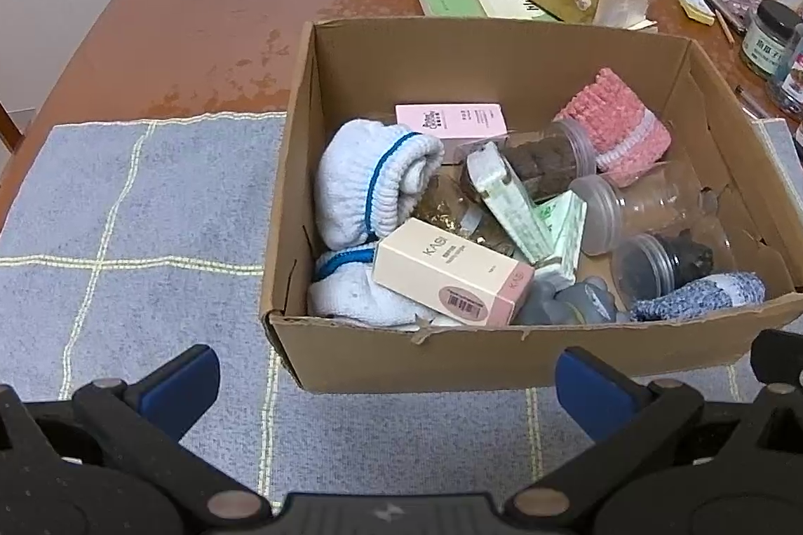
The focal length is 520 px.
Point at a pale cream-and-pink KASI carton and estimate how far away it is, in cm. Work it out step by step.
Pixel: (454, 275)
Edge pixels: (379, 245), (520, 304)
Size in the image = √((520 − 379)² + (304 − 245)²) = 153 px
Real size ≈ 7.8 cm
Distance from the camera = focal length × real size ÷ size in the image = 520 × 7.8 ÷ 153 = 26.5 cm
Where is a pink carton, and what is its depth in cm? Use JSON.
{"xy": [458, 123], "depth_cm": 37.4}
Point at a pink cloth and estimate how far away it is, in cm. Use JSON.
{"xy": [630, 139], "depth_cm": 35.5}
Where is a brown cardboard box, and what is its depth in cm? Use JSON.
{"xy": [357, 66], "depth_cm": 35.9}
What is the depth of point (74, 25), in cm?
121.4
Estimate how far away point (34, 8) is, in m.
1.141
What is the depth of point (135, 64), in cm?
48.4
